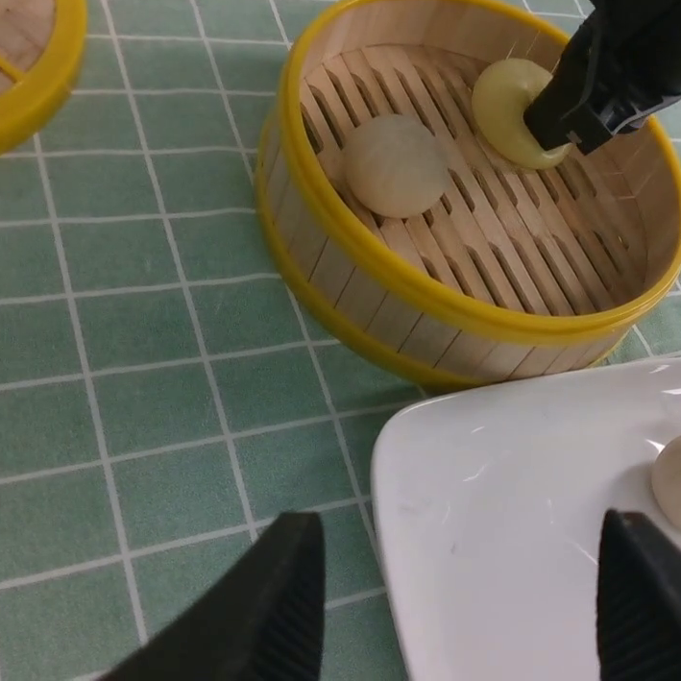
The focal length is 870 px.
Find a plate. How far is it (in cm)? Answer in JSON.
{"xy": [508, 458], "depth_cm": 41.1}
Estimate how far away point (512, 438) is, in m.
0.42
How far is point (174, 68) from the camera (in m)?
0.47
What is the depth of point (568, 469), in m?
0.42
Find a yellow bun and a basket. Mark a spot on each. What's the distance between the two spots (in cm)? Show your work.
Yellow bun: pixel (513, 79), depth ≈ 47.1 cm
Basket: pixel (487, 309), depth ≈ 37.9 cm
Offset in the image plane ≈ 13.0 cm
Depth offset = 47.1 - 37.9 = 9.2 cm
Straight-line distance = √(offset in the image plane² + depth offset²) = √(13.0² + 9.2²) = 15.9 cm
